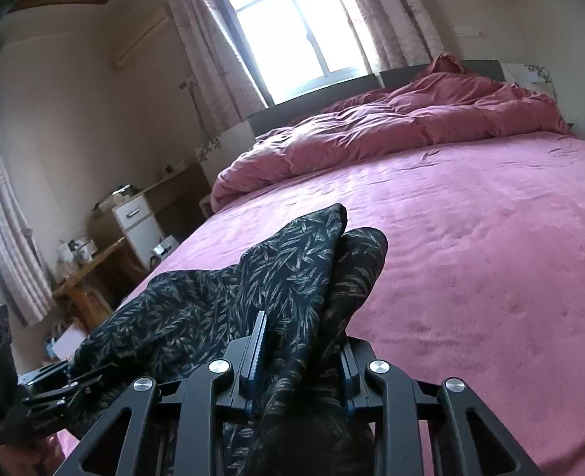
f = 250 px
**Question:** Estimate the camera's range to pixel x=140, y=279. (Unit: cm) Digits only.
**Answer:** 136.1

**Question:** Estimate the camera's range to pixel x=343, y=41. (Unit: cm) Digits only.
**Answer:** 138.8

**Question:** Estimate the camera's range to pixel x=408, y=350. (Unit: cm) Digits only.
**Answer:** 18.3

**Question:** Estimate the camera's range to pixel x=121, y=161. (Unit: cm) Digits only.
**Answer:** 168.6

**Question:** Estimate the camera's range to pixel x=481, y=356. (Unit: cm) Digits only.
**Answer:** 14.4

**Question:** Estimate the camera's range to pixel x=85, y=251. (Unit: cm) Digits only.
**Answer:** 113.7

